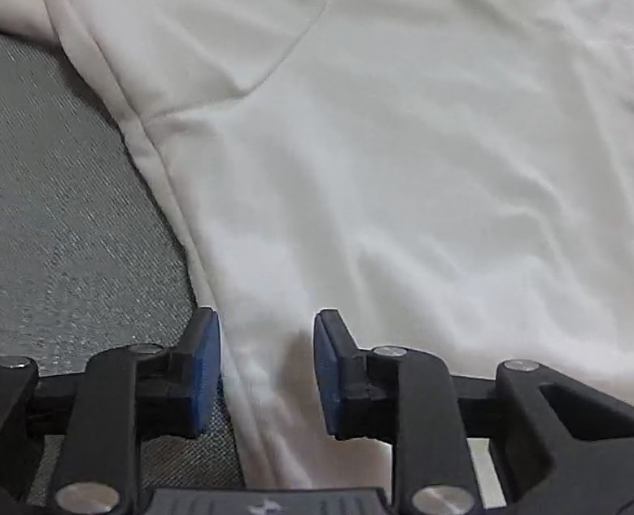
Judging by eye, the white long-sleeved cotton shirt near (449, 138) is 21.3 centimeters from the camera.
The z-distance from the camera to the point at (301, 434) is 16.4 centimeters.
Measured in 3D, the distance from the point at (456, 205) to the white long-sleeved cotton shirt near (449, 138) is 2.6 centimeters.
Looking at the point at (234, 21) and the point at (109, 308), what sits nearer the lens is the point at (109, 308).
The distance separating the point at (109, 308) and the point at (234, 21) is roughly 11.2 centimeters.
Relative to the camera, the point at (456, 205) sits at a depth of 20.5 centimeters.
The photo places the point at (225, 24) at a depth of 20.8 centimeters.
